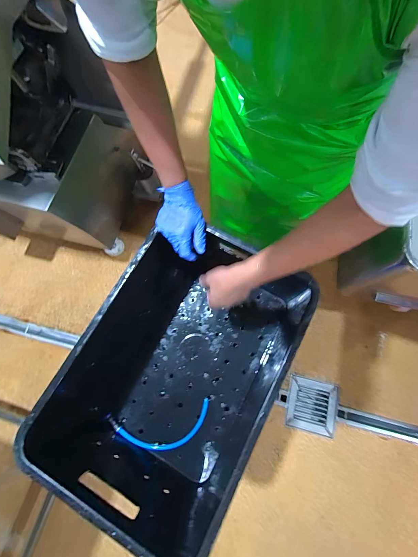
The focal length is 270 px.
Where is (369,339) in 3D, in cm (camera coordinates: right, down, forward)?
(71.0, 26.2, 115.0)

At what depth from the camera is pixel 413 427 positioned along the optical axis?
3.491ft

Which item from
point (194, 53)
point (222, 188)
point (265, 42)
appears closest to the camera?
point (265, 42)

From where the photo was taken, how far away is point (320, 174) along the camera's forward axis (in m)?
0.518

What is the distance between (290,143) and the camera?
48.3 centimetres

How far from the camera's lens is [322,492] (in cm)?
103.9

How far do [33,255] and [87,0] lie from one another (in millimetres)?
1321

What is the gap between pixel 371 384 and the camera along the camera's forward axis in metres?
1.098

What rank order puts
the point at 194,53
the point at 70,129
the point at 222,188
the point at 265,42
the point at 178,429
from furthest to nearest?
the point at 194,53
the point at 70,129
the point at 222,188
the point at 178,429
the point at 265,42

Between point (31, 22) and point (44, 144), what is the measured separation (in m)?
0.341

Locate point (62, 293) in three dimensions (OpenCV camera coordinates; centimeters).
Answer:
(-67.5, 5.6, 130.7)

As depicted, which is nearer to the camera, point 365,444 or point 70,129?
point 70,129

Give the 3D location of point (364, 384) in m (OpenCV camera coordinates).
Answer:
(0.648, 0.427, 1.100)

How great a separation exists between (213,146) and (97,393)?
0.659 metres

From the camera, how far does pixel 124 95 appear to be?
1.229ft

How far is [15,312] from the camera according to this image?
130.1 cm

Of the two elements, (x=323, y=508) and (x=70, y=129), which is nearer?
(x=70, y=129)

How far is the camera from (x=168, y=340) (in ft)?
2.432

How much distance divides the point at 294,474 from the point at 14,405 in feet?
3.772

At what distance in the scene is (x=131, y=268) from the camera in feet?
1.804

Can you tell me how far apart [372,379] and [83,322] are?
127.3 cm

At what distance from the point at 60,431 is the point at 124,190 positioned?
0.940 m

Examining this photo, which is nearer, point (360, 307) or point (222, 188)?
point (222, 188)
